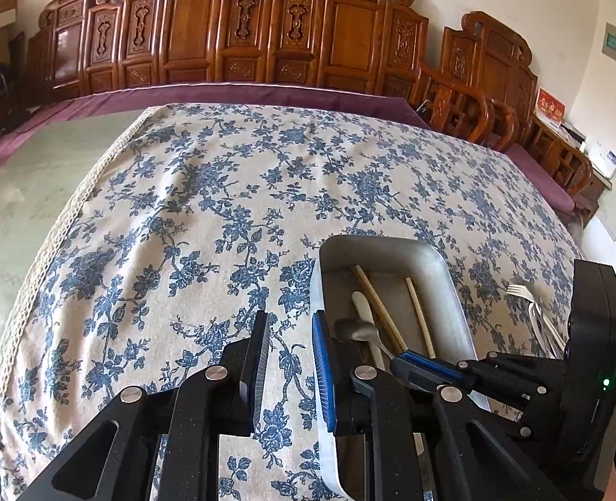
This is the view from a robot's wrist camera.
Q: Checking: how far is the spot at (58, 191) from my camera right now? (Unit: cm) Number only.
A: 29.7
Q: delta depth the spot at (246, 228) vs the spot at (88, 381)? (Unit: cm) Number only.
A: 14.0
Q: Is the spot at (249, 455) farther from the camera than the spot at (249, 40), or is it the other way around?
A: spot at (249, 40)
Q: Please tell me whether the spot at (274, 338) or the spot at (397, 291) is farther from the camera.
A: spot at (397, 291)
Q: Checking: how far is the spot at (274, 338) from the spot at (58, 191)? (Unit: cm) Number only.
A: 39.7
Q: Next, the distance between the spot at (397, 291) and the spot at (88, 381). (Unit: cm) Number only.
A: 30.2
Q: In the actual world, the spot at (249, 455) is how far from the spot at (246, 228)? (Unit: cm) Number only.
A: 22.3
